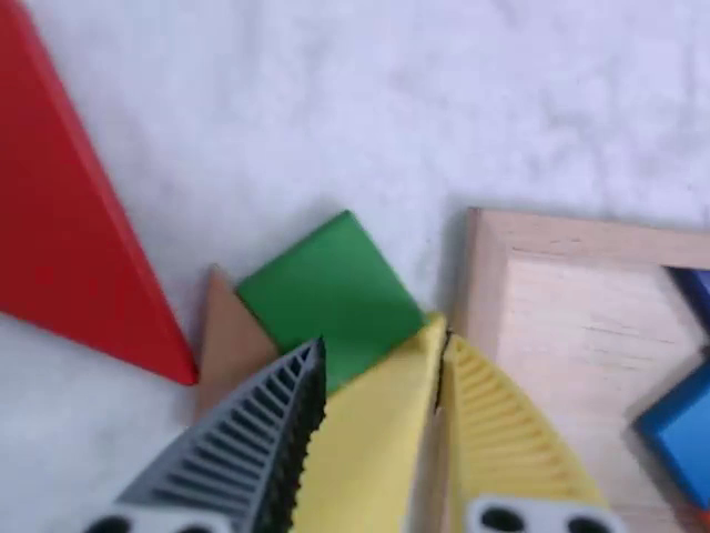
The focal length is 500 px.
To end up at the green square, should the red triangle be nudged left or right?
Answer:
right
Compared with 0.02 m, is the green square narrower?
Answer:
No
